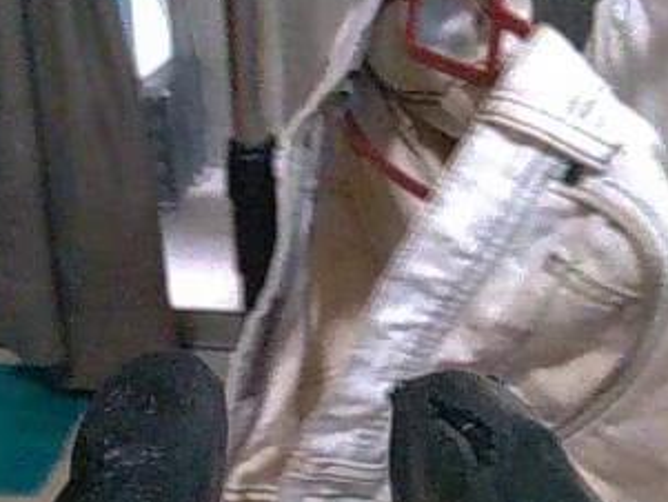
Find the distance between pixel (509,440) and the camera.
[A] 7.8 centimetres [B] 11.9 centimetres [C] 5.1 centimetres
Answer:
A
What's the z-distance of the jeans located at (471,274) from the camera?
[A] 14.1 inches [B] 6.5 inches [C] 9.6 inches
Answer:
A
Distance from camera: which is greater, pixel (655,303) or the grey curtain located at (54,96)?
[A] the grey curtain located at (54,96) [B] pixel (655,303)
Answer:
A
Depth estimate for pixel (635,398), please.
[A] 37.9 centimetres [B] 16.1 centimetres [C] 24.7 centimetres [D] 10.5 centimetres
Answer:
A
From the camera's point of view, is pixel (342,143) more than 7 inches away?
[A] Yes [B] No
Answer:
A
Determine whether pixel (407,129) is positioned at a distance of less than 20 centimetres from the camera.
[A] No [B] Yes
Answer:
A
